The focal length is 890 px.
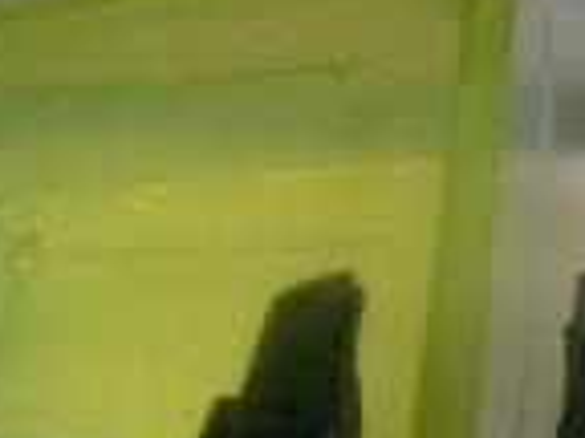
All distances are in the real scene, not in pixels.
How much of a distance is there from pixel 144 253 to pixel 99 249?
10 mm

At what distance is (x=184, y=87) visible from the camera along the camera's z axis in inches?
7.22

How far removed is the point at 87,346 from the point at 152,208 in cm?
3.0

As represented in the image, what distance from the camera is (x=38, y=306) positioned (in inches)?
7.08

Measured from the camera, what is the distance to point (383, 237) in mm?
156

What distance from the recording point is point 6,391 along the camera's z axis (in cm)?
17.4

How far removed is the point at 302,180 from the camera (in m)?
0.17

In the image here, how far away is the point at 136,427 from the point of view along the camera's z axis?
16.6cm

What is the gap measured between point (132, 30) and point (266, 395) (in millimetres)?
119

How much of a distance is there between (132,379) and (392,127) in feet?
0.22

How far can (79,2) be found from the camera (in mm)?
180

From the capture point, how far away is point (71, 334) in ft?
0.58

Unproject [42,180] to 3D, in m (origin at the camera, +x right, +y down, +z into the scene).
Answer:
(-0.051, -0.007, 0.190)

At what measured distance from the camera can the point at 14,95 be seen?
194mm

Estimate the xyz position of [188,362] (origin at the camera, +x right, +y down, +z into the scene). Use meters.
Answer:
(-0.019, 0.027, 0.167)

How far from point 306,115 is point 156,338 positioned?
0.168ft

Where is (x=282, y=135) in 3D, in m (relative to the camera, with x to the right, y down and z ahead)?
(-0.001, -0.016, 0.172)
